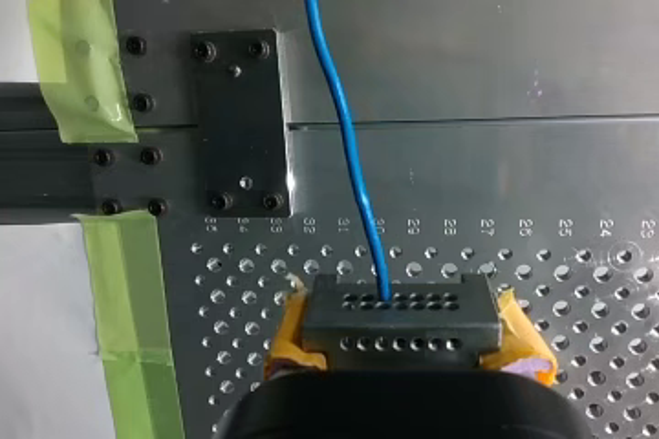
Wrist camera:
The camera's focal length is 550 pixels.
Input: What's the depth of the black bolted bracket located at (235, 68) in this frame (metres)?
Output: approx. 0.293 metres
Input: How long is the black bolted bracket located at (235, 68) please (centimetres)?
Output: approx. 9.8 centimetres
